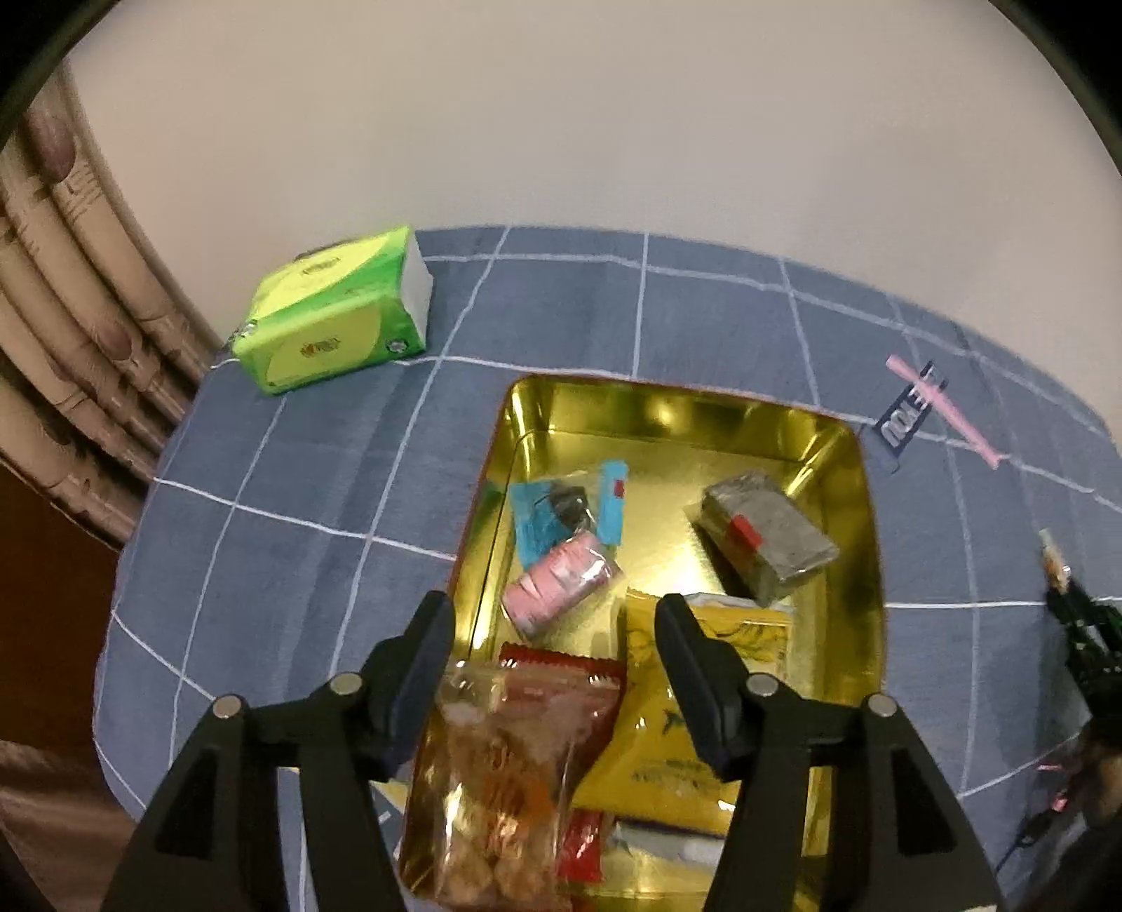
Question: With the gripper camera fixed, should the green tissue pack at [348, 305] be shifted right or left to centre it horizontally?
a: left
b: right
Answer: b

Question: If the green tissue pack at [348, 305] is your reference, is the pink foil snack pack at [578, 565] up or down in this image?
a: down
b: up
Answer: a

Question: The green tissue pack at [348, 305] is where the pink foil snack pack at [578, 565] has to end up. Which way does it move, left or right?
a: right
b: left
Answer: b

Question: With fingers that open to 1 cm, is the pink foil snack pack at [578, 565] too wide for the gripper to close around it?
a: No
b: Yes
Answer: b

